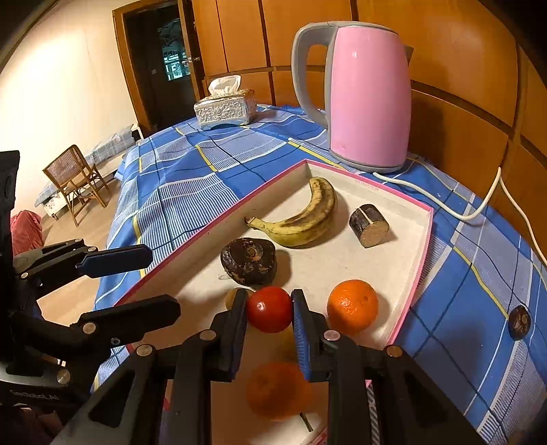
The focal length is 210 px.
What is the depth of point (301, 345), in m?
0.080
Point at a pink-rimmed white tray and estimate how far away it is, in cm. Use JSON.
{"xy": [417, 266], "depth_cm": 15.0}
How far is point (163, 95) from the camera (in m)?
2.529
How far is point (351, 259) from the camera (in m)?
0.192
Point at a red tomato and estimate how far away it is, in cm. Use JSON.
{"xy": [268, 309], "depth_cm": 10.3}
